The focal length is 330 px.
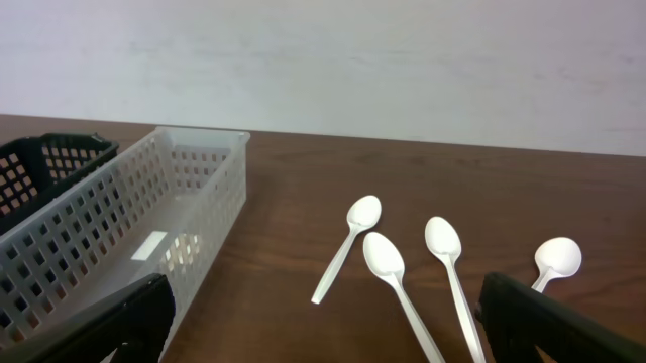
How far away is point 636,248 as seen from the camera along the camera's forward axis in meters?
0.36

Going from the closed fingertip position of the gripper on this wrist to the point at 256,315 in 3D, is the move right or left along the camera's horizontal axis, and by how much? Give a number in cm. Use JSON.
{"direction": "left", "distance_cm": 5.4}

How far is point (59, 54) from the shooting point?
60.3 centimetres

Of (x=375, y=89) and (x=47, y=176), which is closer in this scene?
(x=47, y=176)

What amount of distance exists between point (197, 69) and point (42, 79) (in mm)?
325

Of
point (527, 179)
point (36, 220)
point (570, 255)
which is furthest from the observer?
point (527, 179)

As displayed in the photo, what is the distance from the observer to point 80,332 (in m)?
0.06

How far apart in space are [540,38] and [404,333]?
49.7cm

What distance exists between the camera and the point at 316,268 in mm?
329

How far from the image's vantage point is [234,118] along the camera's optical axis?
625mm

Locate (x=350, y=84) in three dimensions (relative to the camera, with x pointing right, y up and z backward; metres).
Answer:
(0.053, 0.166, -0.569)

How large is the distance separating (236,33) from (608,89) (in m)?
0.61

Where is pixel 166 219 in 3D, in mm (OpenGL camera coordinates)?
(-182, -47, -385)

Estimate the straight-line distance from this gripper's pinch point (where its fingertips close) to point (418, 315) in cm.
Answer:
22.4

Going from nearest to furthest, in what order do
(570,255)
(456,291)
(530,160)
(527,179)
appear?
(456,291) < (570,255) < (527,179) < (530,160)

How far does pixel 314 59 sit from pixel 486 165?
1.095 ft

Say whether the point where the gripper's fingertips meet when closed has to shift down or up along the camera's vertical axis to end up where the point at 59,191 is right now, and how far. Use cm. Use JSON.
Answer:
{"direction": "up", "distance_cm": 2.5}

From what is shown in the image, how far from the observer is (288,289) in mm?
305

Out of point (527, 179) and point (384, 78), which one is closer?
point (527, 179)

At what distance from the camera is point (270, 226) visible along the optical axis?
15.15 inches

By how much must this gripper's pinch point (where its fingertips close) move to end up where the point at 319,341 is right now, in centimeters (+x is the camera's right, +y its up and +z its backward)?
(0.0, -9.5, -16.7)

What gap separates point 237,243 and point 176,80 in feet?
1.28

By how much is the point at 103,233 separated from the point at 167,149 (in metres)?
0.12

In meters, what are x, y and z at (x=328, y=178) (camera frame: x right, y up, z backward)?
(0.013, 0.001, -0.481)

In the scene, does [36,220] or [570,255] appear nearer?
[36,220]

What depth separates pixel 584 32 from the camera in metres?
0.49

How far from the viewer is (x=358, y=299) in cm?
29.8
